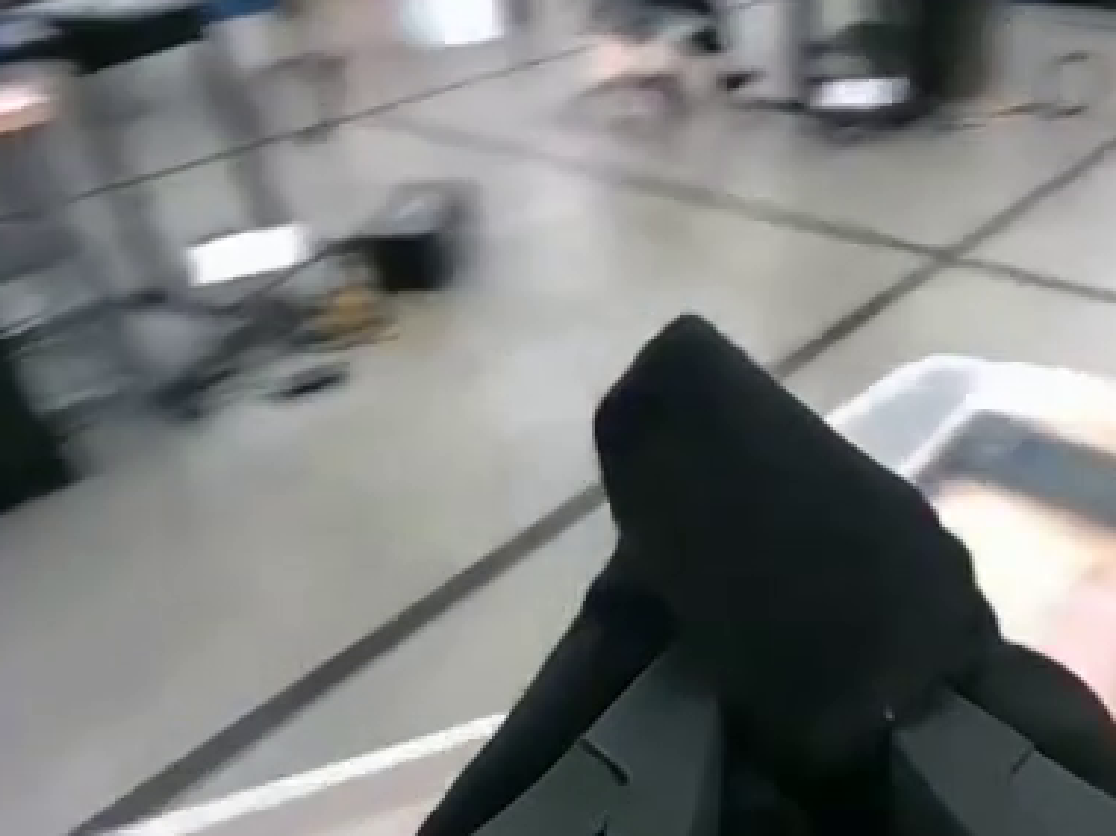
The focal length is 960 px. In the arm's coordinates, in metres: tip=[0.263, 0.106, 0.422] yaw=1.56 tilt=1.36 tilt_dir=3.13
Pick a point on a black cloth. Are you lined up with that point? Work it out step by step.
Black cloth: at (787, 599)
Spot straight below the gripper: (776, 667)
Error right in the image ≈ -0.001 m
Error up in the image ≈ -0.008 m, ignoring height (the point only appears above the landing spot because of the viewpoint)
Image right, in the arm's axes = (cos(yaw), sin(yaw)) = (cos(1.56), sin(1.56)) = (0.011, 1.000)
Image up, in the arm's axes = (-sin(yaw), cos(yaw)) = (-1.000, 0.011)
Move = error right * image right + error up * image up = -0.001 * (0.011, 1.000) + (-0.008) * (-1.000, 0.011) = (0.008, -0.001) m
Target = tip + move = (0.263, 0.106) + (0.008, -0.001) = (0.271, 0.105) m
Distance to move = sqrt(0.008^2 + (-0.001)^2) = 0.008 m
Lined up (within 0.02 m)? 0.008 < 0.02, so yes
